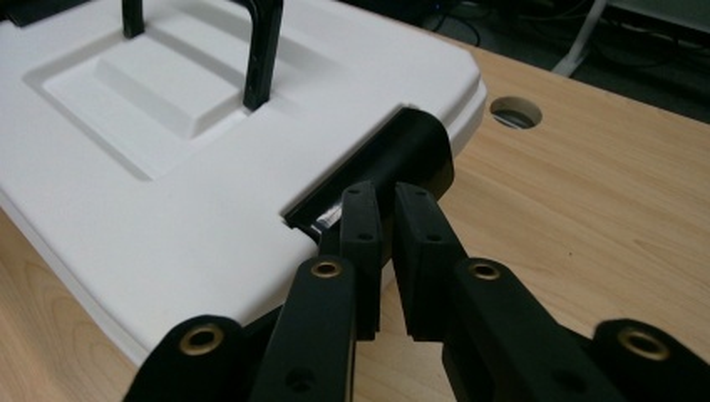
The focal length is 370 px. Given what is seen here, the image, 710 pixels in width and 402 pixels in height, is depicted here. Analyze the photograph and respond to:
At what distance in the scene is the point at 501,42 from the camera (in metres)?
1.548

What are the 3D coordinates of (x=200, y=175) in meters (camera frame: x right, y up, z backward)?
(-0.051, 0.009, -0.121)

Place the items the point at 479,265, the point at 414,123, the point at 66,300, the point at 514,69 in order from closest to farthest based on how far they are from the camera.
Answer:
the point at 479,265, the point at 414,123, the point at 66,300, the point at 514,69

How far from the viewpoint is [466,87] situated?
161 mm

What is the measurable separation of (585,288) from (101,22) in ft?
1.105

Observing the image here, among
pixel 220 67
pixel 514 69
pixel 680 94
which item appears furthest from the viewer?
pixel 680 94

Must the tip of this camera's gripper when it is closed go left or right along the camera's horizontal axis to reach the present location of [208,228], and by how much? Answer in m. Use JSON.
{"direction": "left", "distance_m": 0.050}

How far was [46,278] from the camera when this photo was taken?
10.38 inches

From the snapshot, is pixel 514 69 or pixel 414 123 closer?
pixel 414 123

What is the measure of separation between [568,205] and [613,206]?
0.114ft

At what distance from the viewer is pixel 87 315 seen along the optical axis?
0.805ft

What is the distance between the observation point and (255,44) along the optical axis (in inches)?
5.38

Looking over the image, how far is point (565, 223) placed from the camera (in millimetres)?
278

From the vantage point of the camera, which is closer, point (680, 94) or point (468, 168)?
point (468, 168)

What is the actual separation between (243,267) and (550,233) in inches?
9.85

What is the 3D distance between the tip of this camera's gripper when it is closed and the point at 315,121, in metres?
0.053

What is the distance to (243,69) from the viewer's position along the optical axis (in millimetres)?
169

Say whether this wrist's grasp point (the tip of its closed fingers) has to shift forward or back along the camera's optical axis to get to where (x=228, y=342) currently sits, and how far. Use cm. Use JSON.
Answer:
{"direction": "back", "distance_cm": 5.6}

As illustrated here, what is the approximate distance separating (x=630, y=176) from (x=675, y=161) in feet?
0.155

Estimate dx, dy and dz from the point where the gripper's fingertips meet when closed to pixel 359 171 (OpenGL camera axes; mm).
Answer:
(-7, 16, -6)

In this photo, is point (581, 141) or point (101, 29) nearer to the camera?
point (101, 29)

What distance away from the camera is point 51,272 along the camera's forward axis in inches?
10.49

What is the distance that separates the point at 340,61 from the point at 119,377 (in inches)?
8.98

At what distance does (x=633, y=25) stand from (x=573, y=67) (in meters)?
0.425

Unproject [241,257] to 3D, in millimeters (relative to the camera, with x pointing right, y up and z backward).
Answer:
(-30, -15, -97)

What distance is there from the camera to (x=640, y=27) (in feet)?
4.952

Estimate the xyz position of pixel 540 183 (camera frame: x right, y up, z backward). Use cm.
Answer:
(15.4, 1.4, -30.2)
